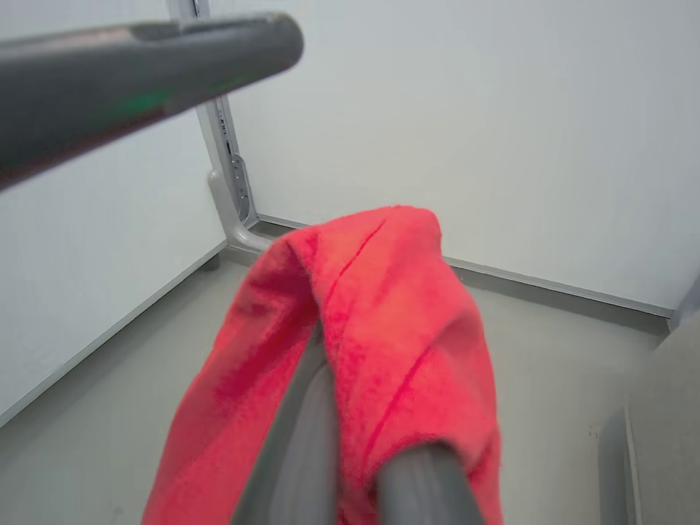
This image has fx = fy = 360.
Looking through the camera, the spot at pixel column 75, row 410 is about 22 in away.
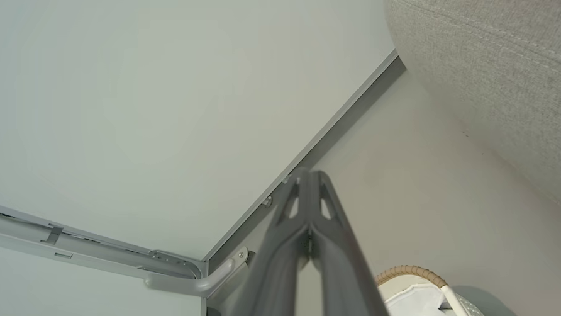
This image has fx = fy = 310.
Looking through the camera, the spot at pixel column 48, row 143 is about 25 in away.
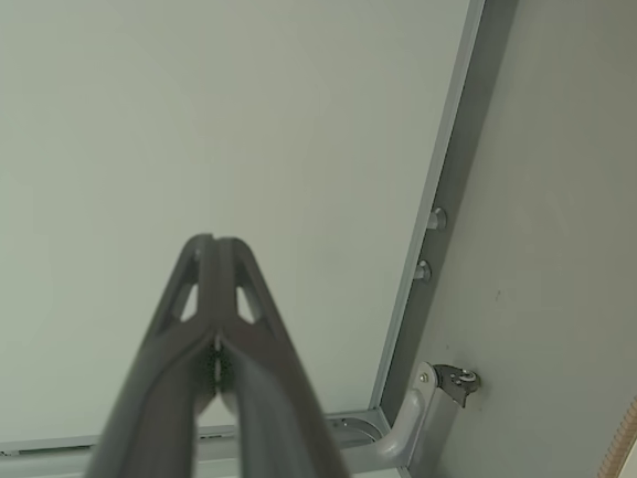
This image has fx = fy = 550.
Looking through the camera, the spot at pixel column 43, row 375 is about 30 in away.
